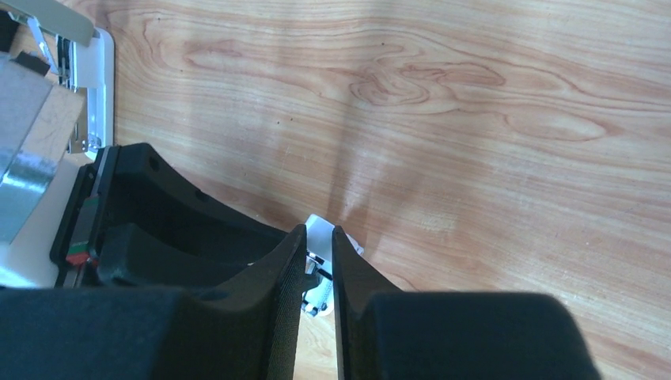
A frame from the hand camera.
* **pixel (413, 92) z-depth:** 7 inches.
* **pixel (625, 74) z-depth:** 6 inches.
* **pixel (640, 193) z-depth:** 6 inches.
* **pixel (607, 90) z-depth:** 6 inches.
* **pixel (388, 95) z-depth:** 8 inches.
